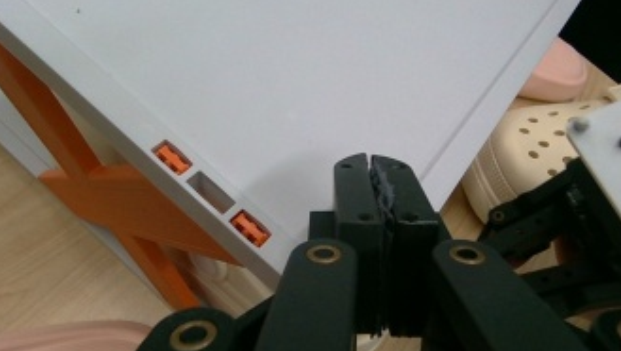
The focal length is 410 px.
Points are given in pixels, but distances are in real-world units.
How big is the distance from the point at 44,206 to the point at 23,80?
5.86 inches

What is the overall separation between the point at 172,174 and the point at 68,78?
37 millimetres

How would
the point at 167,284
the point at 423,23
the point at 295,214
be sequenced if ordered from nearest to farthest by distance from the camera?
the point at 295,214, the point at 423,23, the point at 167,284

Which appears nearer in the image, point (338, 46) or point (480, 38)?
point (338, 46)

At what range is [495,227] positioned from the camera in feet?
0.697

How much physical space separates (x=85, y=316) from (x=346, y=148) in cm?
19.7

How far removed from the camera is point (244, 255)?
10.3 centimetres

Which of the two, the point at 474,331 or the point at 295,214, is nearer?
the point at 474,331

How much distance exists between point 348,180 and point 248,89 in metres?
0.050

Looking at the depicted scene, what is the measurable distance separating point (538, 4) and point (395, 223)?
17.1 cm

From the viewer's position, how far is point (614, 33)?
0.570 m

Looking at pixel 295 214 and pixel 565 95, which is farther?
pixel 565 95

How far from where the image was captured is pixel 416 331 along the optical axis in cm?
8.4

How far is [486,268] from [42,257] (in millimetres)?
257

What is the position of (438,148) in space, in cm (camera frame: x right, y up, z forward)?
(4.2, 0.9, 13.2)

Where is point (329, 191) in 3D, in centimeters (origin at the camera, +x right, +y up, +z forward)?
(0.5, -0.5, 11.4)

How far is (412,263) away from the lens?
80 mm

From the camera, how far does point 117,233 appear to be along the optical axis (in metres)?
0.194

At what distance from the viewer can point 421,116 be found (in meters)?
0.137

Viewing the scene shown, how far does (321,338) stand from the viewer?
0.173ft

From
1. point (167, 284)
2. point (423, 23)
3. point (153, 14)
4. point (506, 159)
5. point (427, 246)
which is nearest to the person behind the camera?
point (427, 246)

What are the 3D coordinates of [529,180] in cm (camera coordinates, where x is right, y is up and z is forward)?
(16.0, -0.3, 29.1)

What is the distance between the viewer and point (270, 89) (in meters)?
0.126
